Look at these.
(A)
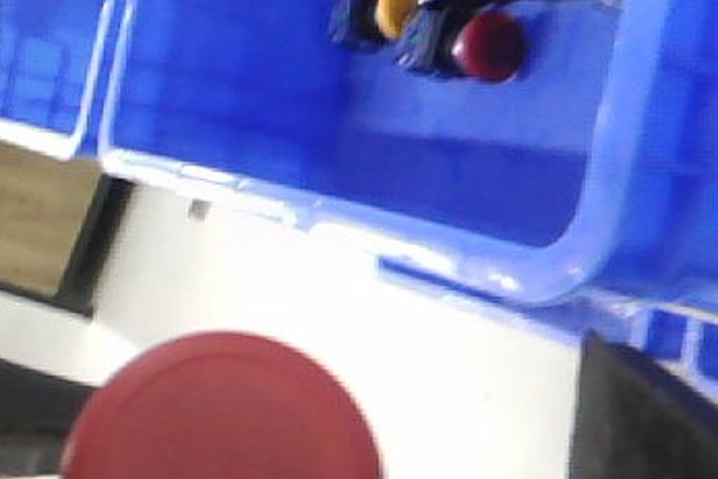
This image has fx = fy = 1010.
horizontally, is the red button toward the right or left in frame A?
left
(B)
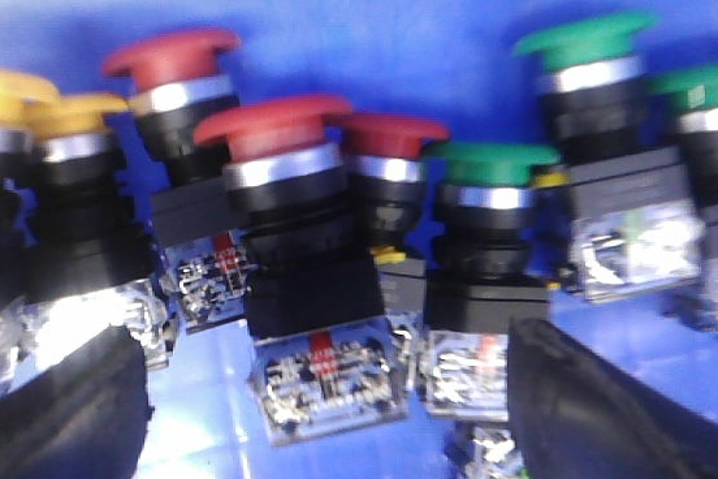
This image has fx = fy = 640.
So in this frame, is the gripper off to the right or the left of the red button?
right
